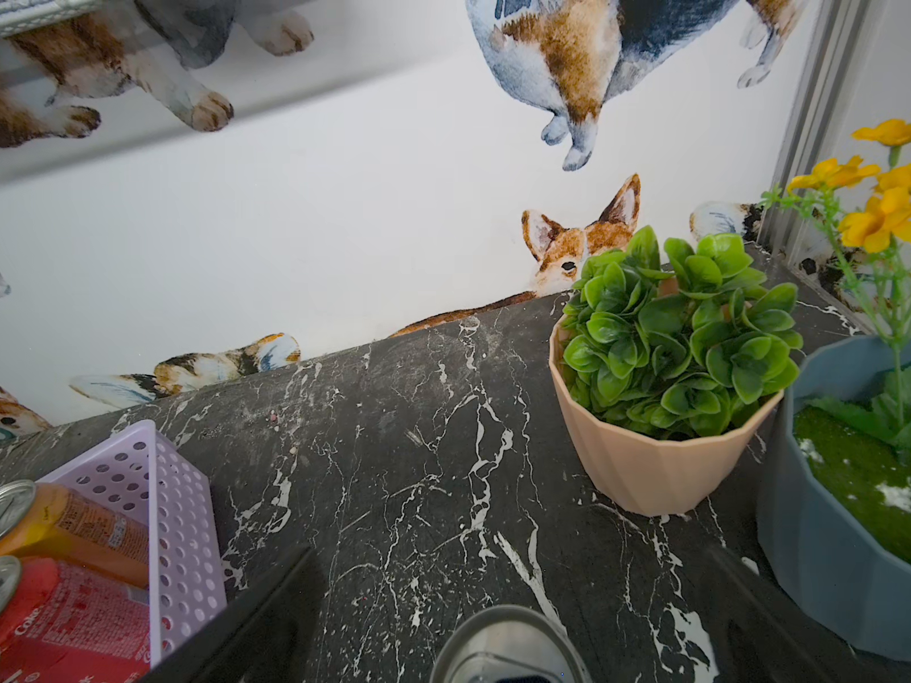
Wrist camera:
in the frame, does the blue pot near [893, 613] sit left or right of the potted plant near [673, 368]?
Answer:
right
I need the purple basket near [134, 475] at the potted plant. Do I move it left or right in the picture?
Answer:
right
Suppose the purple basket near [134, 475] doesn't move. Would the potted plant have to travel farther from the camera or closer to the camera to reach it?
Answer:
farther
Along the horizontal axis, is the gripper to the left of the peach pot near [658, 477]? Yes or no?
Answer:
yes
